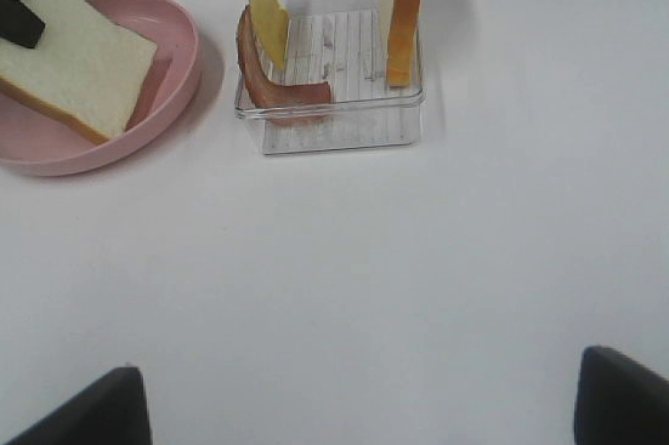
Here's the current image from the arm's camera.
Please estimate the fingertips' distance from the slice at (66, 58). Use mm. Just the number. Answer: 432
